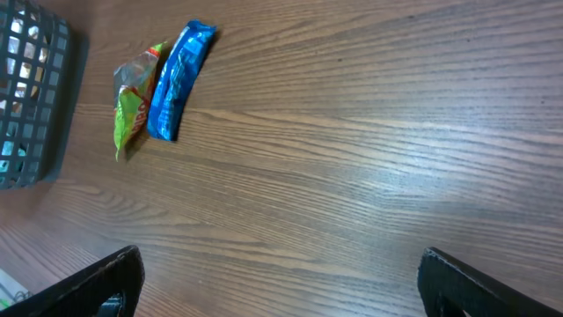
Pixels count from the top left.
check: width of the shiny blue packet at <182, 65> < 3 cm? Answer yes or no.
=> No
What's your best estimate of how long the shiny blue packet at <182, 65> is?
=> Around 18.9 cm
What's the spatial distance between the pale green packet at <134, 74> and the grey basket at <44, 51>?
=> Around 22.8 cm
